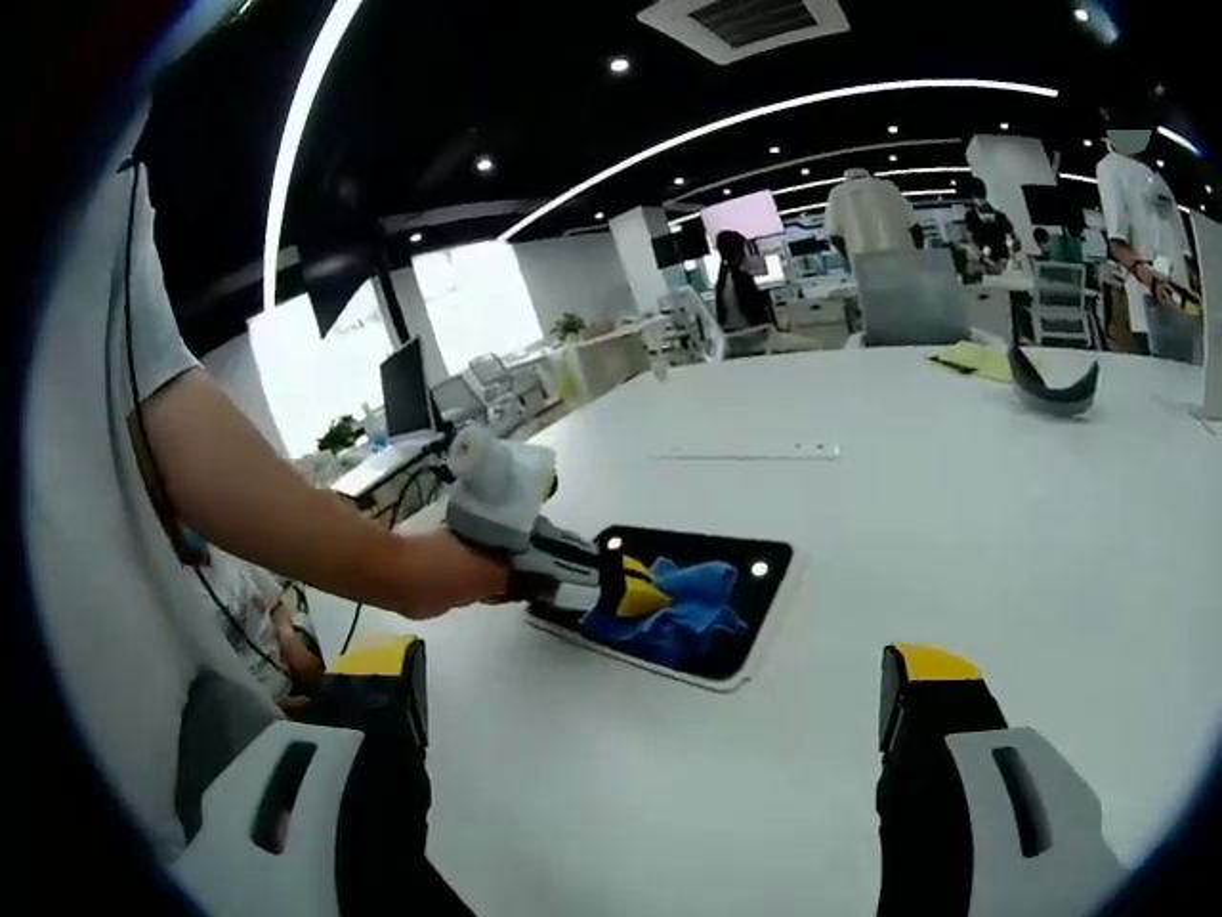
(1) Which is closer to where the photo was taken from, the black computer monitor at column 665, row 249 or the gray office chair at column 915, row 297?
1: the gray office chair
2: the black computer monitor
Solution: 1
